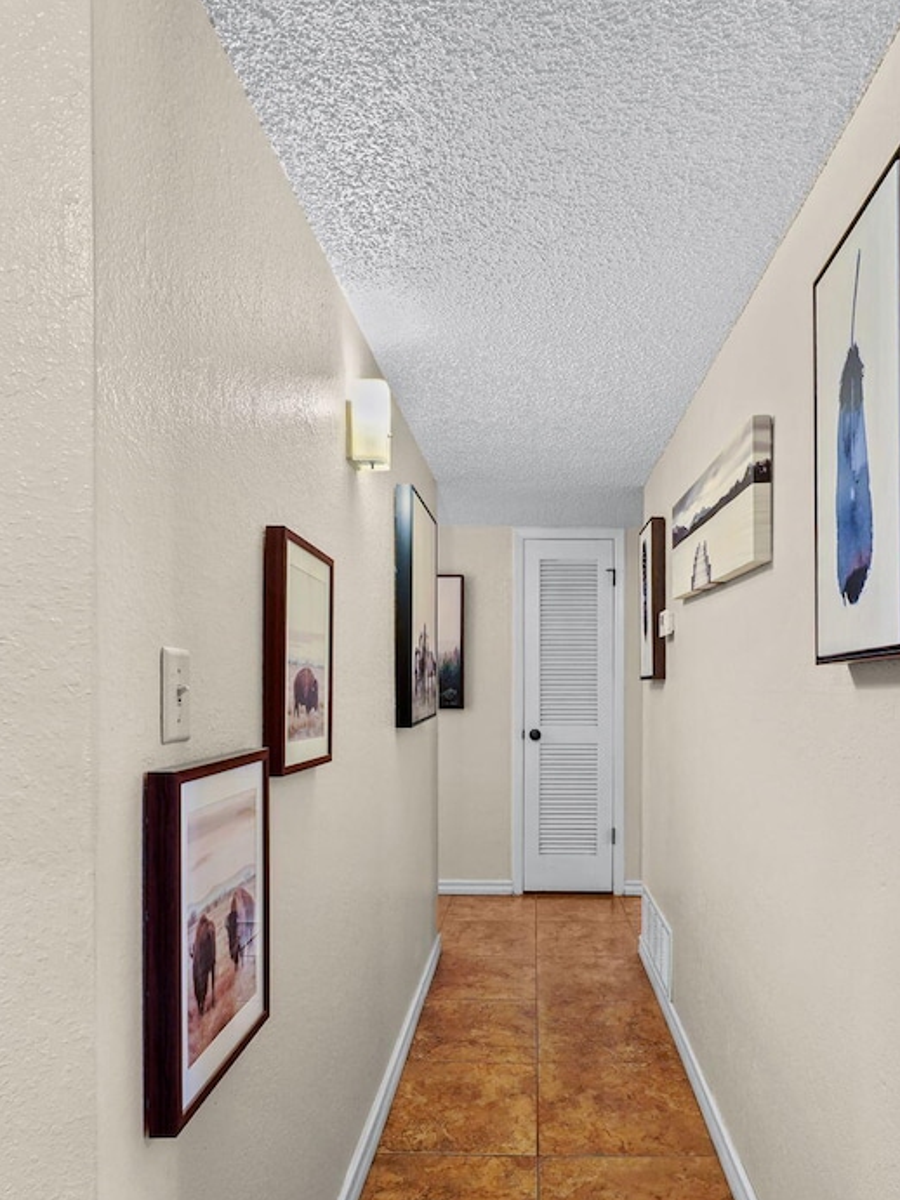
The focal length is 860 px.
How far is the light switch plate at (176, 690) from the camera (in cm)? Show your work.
Edge pixels: (174, 647), (174, 744)
True size: about 12.9 cm
Size in pixels = 744 - 647 = 97 px
Distance from the camera = focal length * true size / size in pixels = 860 * 12.9 / 97 = 114.4 cm
